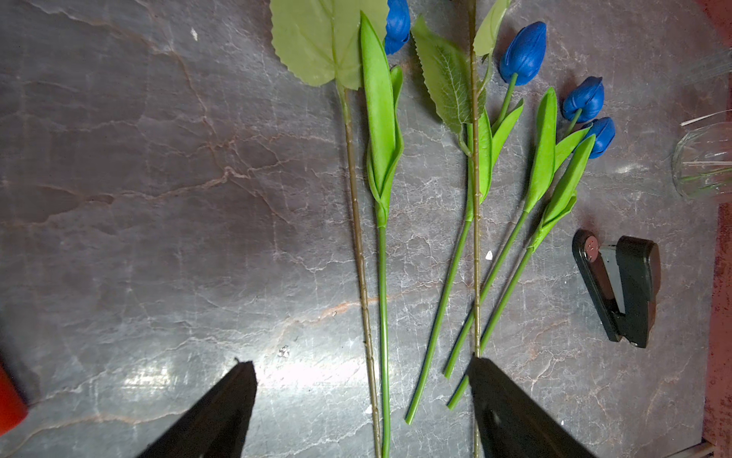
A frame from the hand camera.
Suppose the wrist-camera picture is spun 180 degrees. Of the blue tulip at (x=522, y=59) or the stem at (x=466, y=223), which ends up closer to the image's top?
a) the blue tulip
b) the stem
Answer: b)
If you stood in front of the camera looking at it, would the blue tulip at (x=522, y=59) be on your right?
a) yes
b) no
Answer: b)
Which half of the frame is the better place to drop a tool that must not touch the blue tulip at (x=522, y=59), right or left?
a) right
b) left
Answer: b)
